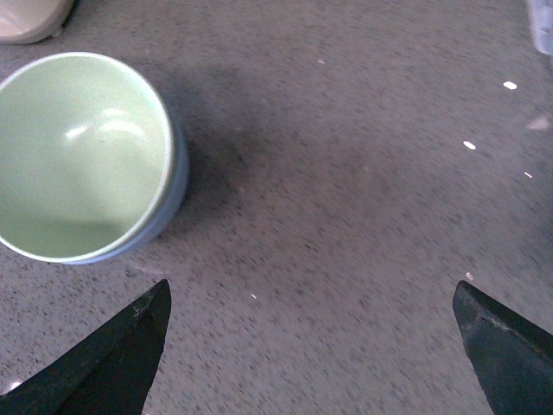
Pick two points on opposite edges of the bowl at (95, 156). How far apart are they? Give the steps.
Physical size ≈ 13.1 cm
Edge pixels: (94, 54), (94, 261)
Size in pixels = 261 - 54 = 207 px
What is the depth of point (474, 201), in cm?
24.3
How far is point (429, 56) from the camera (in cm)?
27.2
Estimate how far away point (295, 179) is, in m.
0.265
